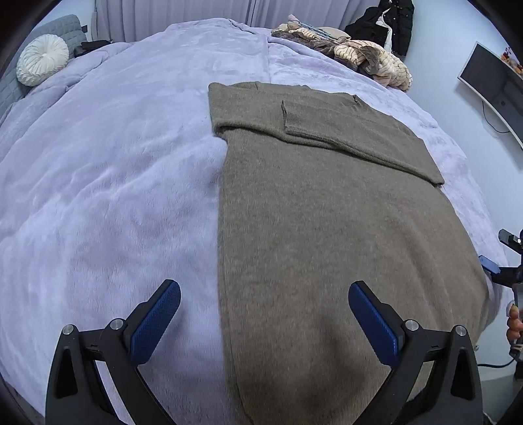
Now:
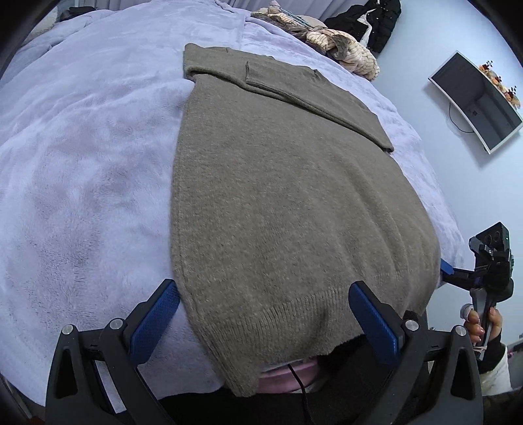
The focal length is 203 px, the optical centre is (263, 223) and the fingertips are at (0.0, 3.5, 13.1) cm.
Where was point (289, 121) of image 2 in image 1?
[340, 181]
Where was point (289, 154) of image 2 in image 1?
[345, 238]
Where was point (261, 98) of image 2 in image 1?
[305, 151]
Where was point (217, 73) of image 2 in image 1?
[251, 126]
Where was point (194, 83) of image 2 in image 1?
[227, 144]
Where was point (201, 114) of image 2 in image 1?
[240, 194]
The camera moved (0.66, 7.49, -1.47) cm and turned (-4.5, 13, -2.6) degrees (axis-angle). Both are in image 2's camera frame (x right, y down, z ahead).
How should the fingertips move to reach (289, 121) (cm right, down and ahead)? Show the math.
Match in image 1: (340, 181)
Lens distortion: too large to triangulate
Estimated depth ≈ 24.5 cm
Right of the camera ≈ 3.5 cm
Down from the camera ≈ -13.7 cm
Offset = (right, down, depth) - fingertips = (3.5, -13.7, 24.5) - (0.0, 3.5, 13.1) = (3.5, -17.2, 11.4) cm
Would the fingertips close on that exact spot? no
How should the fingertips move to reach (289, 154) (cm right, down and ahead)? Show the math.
Match in image 1: (345, 238)
Lens distortion: small
Without the rotation = (345, 238) rotated by (4.5, -13, 2.6) degrees = (295, 224)
Shift in y = 224 - 154 = 70 px
Pixels from centre = 224 - 223 = 1 px
Depth = (focal length * move down - pixels from centre * move ahead) / shift = (203 * 7.49 - 1 * (-1.47)) / 70 = (1520.47 - (-1.47)) / 70 = 1521.94 / 70 = 21.7 cm
Right of the camera ≈ 2.9 cm
Down from the camera ≈ -7.8 cm
Offset = (right, down, depth) - fingertips = (2.9, -7.8, 21.7) - (0.0, 3.5, 13.1) = (2.9, -11.3, 8.6) cm
Would the fingertips close on that exact spot? no
